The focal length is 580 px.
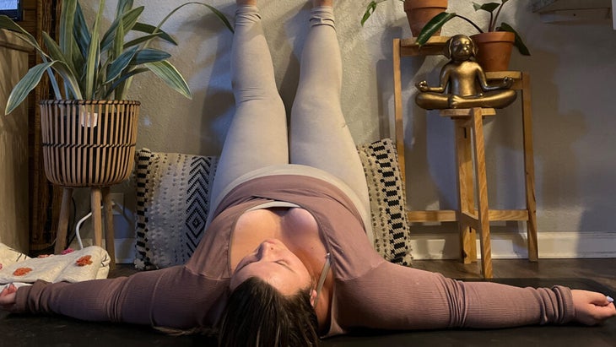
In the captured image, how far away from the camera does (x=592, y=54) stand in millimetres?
2248

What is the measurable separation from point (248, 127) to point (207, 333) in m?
0.82

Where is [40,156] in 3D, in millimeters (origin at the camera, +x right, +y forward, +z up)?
(-1008, 2191, 64)

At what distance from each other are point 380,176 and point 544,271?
66cm

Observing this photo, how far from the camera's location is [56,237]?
84.7 inches

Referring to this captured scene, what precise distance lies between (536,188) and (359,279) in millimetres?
1341

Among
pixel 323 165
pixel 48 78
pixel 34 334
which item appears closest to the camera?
pixel 34 334

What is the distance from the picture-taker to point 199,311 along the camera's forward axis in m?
1.24

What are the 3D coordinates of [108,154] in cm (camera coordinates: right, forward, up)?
(-65, 188, 6)

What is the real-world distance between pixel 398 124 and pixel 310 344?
1280 mm

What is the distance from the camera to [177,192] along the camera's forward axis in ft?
6.95

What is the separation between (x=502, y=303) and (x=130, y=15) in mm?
1521

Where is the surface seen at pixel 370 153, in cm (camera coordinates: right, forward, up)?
(23, 214, 7)

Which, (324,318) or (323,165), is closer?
(324,318)

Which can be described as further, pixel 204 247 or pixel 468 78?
pixel 468 78

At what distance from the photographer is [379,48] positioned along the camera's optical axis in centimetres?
229

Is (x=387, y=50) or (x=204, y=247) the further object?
(x=387, y=50)

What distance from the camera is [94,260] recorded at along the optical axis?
5.50ft

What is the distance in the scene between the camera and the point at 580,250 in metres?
2.26

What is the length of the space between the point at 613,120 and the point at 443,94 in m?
0.73

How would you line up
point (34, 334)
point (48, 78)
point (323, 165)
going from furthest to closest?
point (48, 78)
point (323, 165)
point (34, 334)

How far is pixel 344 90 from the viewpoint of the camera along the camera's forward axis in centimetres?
229

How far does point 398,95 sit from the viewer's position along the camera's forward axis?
7.13ft
